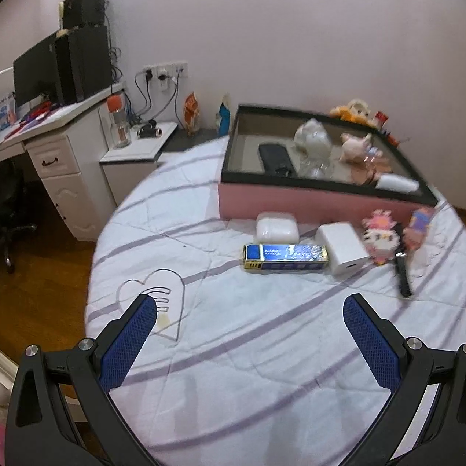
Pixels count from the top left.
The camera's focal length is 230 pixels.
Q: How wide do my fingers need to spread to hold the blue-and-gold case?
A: roughly 0.9 inches
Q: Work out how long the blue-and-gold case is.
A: roughly 3.2 inches
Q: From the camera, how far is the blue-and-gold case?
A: roughly 8.0 inches
